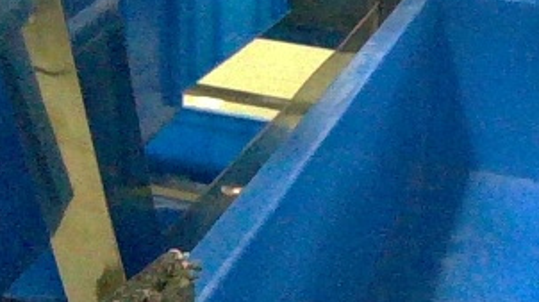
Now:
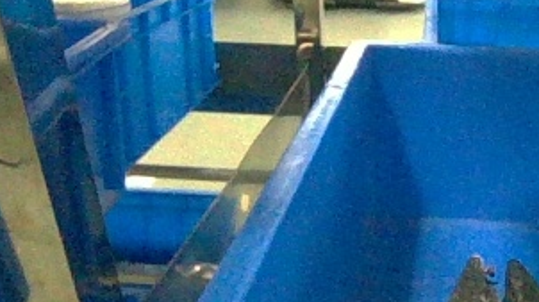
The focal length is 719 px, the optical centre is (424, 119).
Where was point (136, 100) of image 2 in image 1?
[202, 20]
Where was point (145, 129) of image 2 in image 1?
[209, 50]
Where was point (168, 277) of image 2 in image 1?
[208, 197]
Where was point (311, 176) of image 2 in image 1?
[353, 113]
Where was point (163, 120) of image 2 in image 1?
[228, 43]
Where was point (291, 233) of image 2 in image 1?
[324, 168]
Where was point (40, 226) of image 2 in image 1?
[76, 134]
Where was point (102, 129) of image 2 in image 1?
[164, 44]
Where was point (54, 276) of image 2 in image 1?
[84, 182]
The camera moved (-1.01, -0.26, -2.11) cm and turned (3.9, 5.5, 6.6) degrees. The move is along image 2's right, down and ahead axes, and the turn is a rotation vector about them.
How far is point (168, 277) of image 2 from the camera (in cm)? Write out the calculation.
Match in image 1: (208, 197)
Lens distortion: small
Without the rotation = (208, 197) rotated by (-3.9, -5.5, -6.6) degrees = (141, 280)
Disparity in x = 141 - 168 = -27 px
Pixels from centre = 141 - 424 = -283 px
Depth = (focal length × move right - pixels from centre × move ahead) / disparity = (719 × (-1.01) - (-283) × (-2.11)) / (-27) = (-726.19 - 597.13) / (-27) = -1323.32 / (-27) = 49.0 cm
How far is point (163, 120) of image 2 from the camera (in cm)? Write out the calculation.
Match in image 1: (228, 43)
Lens distortion: small
Without the rotation = (228, 43) rotated by (-3.9, -5.5, -6.6) degrees = (148, 118)
Disparity in x = 148 - 163 = -15 px
Pixels from centre = 148 - 424 = -276 px
Depth = (focal length × move right - pixels from centre × move ahead) / disparity = (719 × (-1.01) - (-276) × (-2.11)) / (-15) = (-726.19 - 582.36) / (-15) = -1308.55 / (-15) = 87.2 cm
